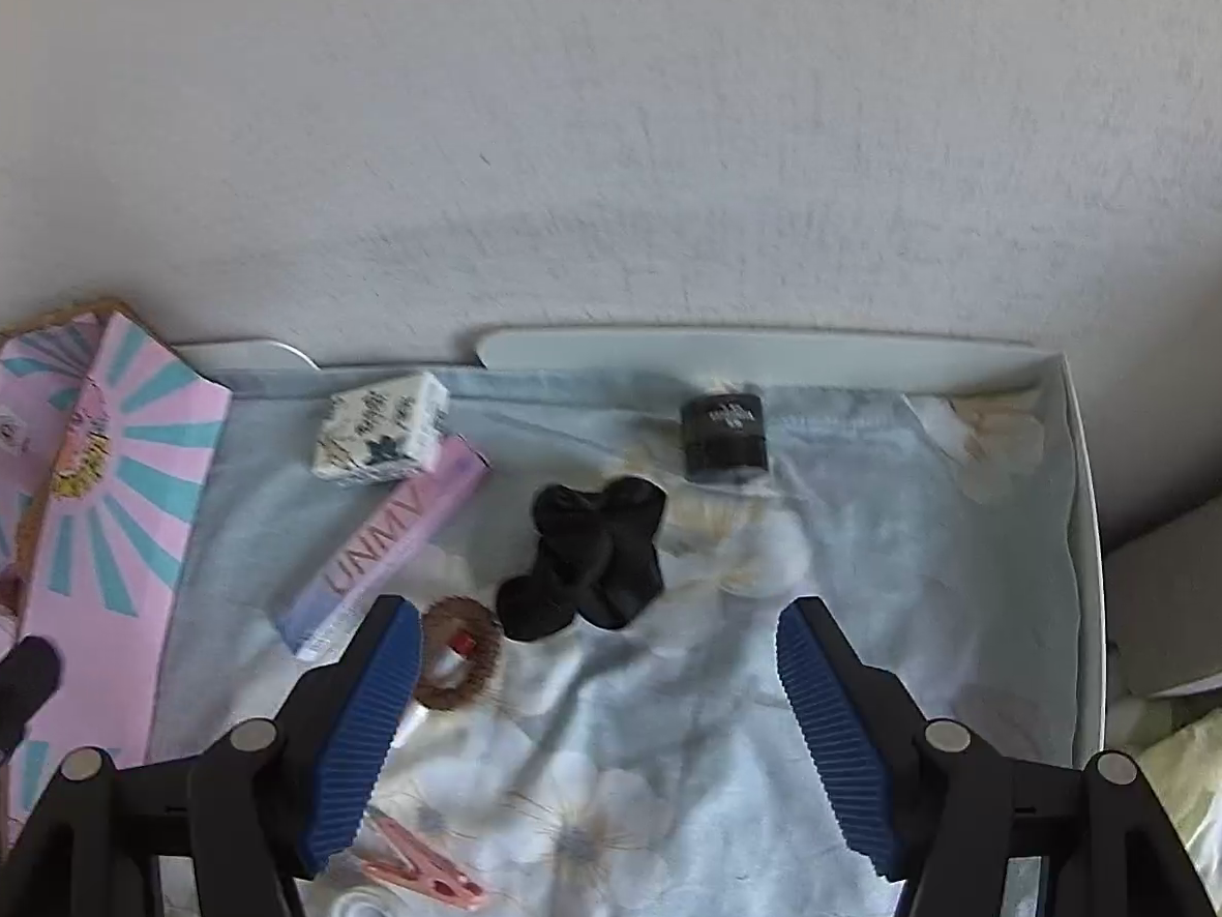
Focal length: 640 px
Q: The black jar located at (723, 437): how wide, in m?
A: 0.033
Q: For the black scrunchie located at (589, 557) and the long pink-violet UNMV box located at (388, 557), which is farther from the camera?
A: long pink-violet UNMV box
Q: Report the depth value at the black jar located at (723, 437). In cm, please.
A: 22.8
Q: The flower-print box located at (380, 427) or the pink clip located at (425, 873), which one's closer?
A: pink clip
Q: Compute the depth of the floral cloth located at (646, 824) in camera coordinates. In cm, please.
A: 19.5
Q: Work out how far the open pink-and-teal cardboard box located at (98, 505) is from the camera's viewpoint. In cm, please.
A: 24.7
